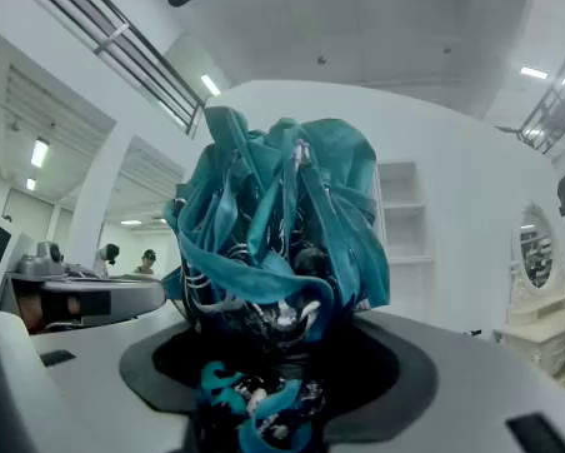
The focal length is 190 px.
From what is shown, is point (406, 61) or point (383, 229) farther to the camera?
point (406, 61)

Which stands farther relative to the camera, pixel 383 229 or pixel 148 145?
pixel 148 145

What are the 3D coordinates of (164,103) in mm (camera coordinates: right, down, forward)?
(-1734, -1792, 2150)

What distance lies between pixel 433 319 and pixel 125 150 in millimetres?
2949

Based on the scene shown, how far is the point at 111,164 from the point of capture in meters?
1.411

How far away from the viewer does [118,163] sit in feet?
4.840

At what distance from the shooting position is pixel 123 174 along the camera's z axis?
219.6cm

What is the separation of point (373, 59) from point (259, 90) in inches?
114.50

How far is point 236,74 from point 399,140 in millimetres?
3967

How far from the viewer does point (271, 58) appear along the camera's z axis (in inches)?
127.35

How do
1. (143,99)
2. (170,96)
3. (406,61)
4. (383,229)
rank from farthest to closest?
(406,61), (170,96), (143,99), (383,229)

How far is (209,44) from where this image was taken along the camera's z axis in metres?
2.739

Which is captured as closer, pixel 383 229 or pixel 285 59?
pixel 383 229

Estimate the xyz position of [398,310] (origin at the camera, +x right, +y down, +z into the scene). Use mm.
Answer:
(773, 573, 1120)

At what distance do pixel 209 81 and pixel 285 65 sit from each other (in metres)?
1.773

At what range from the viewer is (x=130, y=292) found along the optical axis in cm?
12.4

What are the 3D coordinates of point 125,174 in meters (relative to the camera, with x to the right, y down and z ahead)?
(-2.297, -0.727, 2.200)

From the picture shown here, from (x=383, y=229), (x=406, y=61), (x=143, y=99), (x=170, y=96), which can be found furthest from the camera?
(x=406, y=61)

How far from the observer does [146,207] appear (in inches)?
111.99

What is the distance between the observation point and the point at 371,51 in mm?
2799

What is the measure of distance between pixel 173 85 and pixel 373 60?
3.998m

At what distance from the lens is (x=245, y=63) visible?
329.4 cm

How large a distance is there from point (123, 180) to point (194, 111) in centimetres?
160.7
